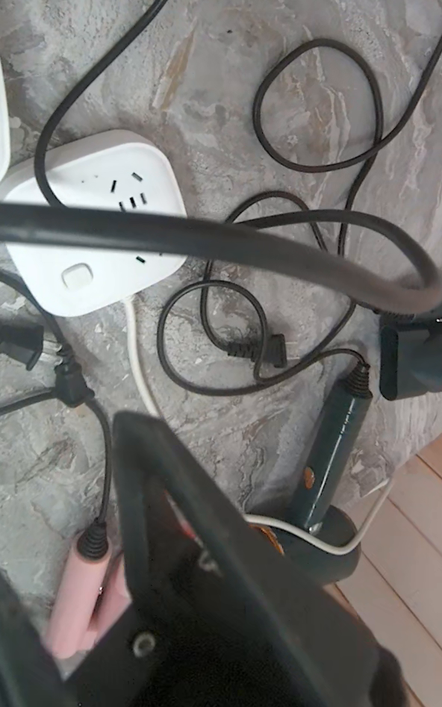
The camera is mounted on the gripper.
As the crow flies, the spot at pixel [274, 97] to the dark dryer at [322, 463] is fourteen inches.
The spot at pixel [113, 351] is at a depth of fifteen inches.
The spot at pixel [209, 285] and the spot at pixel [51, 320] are four inches apart.
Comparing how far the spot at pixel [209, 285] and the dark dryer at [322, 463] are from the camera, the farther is the dark dryer at [322, 463].
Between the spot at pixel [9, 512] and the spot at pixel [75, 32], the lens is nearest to the spot at pixel [75, 32].
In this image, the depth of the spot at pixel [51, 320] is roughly thirteen inches.
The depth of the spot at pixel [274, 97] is twelve inches.
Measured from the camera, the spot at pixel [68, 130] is ten inches away.
